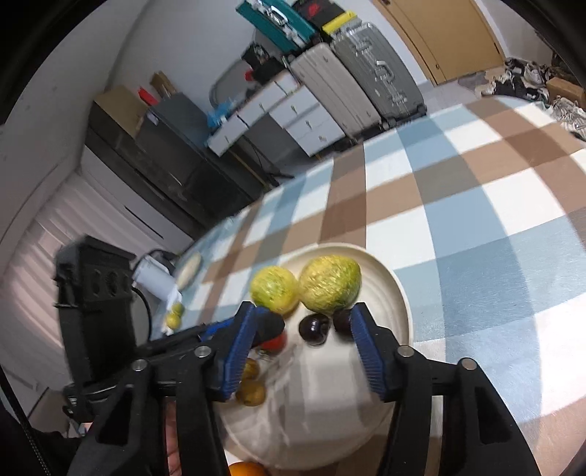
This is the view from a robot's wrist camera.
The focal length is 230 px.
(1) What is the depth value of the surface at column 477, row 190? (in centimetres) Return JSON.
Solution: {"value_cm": 15.9}
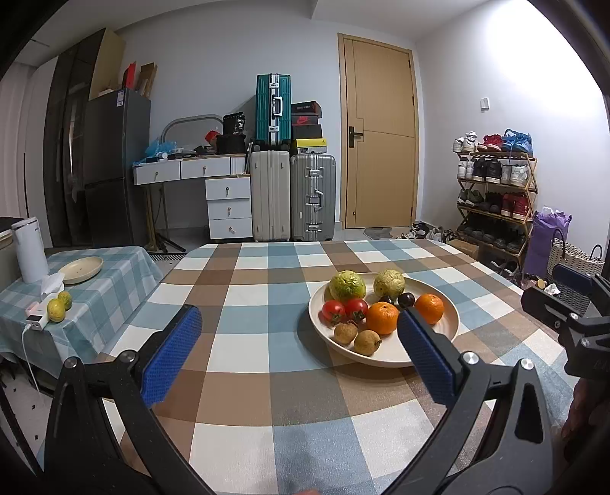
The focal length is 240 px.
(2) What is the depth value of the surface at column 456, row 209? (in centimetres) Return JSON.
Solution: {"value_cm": 219.4}
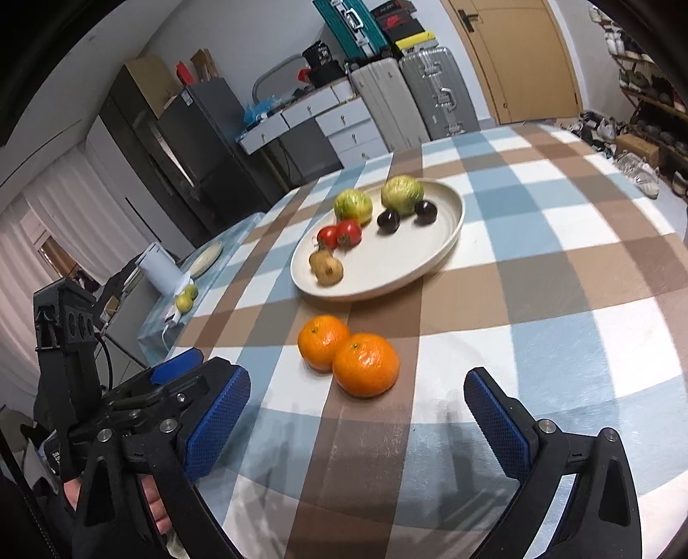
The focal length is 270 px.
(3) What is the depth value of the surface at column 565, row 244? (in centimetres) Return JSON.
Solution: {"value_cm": 17.6}
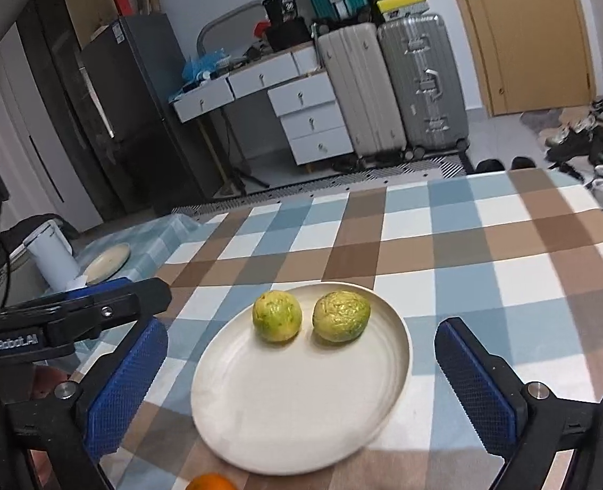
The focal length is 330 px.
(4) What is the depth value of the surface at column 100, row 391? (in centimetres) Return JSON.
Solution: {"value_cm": 6.5}
